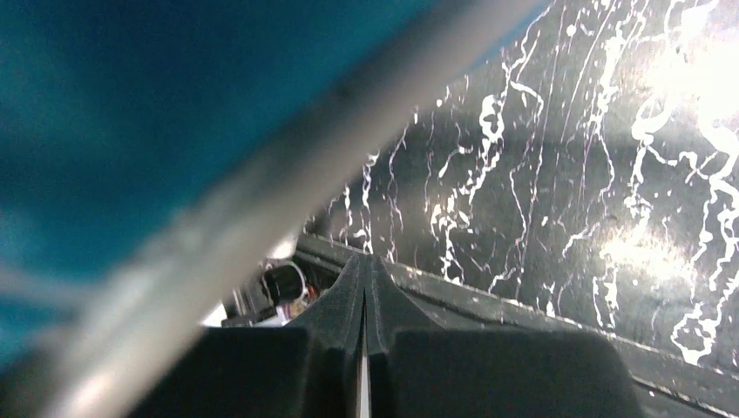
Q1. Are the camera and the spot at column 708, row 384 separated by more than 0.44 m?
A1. No.

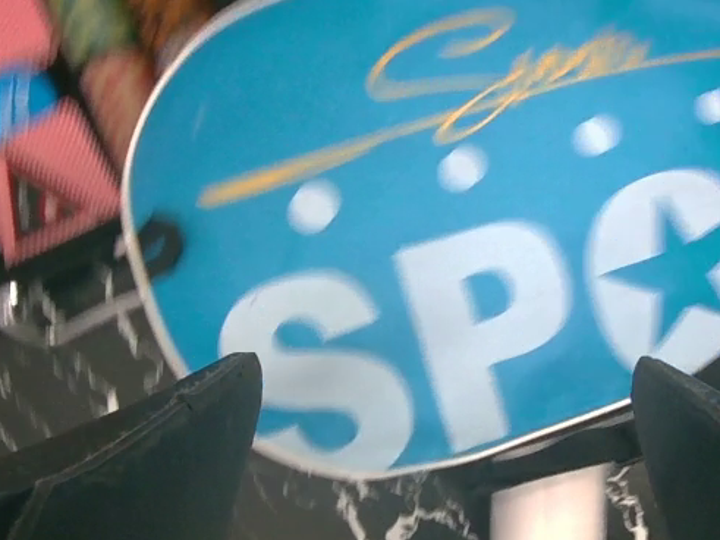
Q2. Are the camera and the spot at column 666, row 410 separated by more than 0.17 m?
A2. No.

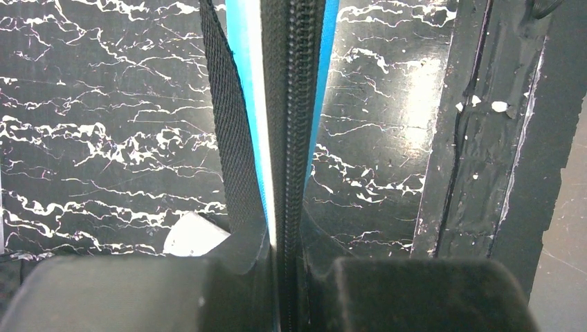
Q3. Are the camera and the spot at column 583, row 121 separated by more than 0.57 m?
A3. No.

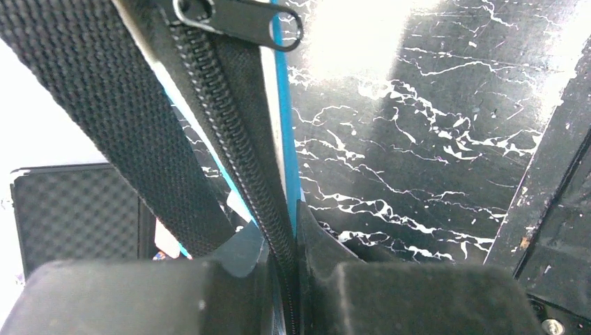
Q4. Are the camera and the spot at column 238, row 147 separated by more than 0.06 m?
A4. Yes.

